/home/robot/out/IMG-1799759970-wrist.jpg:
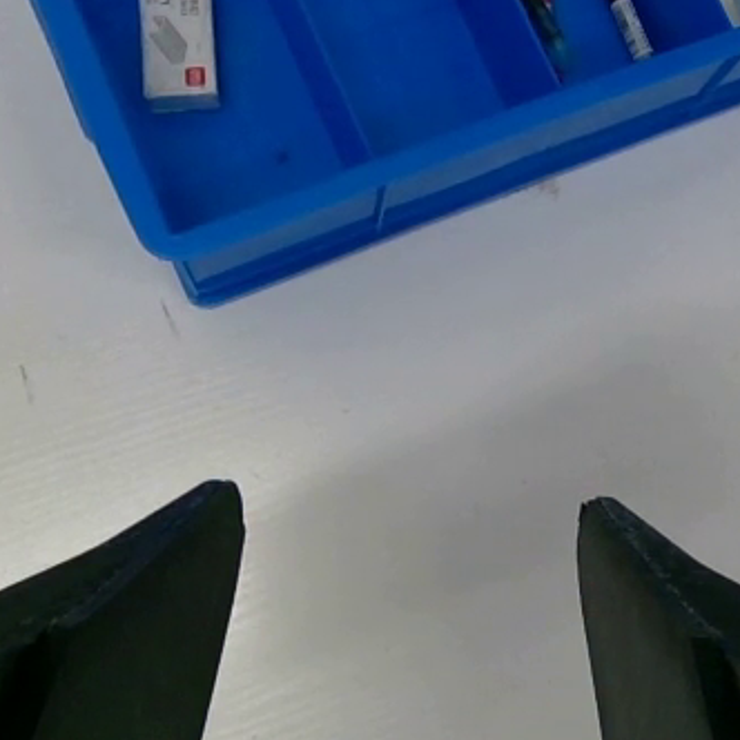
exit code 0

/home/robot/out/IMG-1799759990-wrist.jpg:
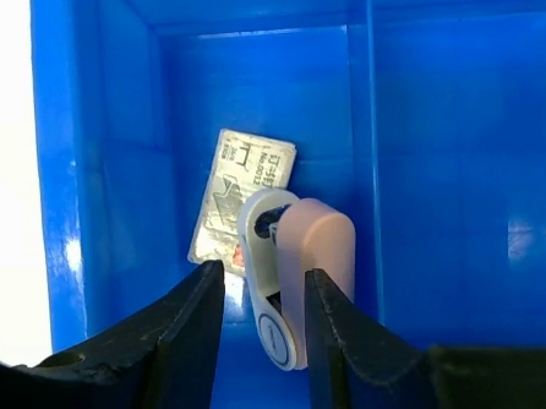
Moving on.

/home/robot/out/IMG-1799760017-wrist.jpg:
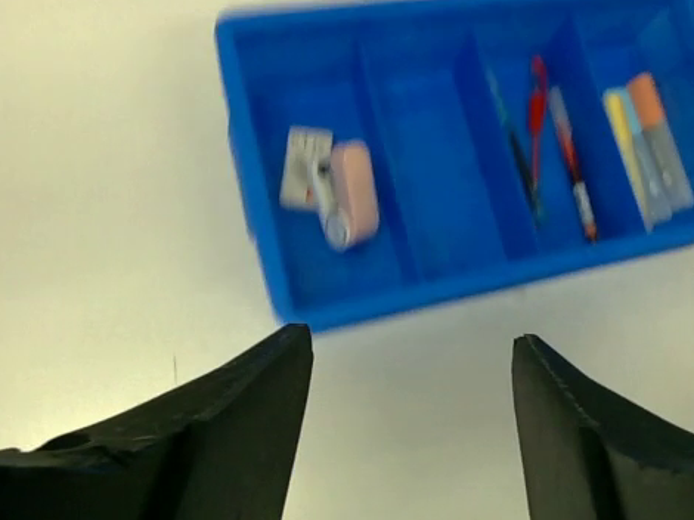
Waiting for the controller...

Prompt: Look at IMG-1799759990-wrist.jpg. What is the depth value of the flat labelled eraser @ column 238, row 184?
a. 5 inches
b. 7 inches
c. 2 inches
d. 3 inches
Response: b.

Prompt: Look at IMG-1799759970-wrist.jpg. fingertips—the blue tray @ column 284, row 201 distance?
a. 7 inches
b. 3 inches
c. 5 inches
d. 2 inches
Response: a.

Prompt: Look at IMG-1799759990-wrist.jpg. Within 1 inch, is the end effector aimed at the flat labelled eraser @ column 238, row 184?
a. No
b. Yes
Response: b.

